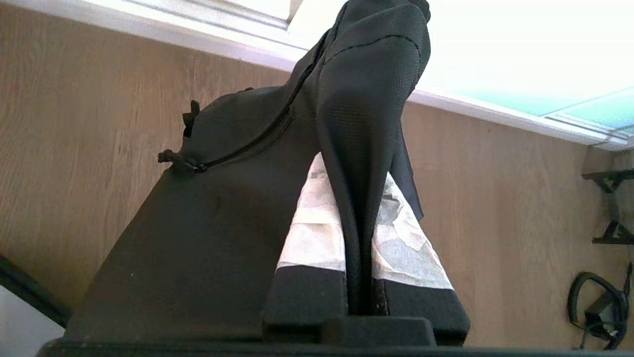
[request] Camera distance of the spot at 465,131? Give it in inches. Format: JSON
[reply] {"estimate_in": 41.6}
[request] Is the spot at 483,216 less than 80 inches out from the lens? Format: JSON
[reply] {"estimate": true}
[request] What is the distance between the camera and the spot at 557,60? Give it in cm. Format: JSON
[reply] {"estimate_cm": 74.6}
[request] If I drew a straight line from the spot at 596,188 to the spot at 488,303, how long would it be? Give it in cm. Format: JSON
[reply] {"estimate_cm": 69.1}
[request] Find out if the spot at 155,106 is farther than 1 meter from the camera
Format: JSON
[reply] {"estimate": false}
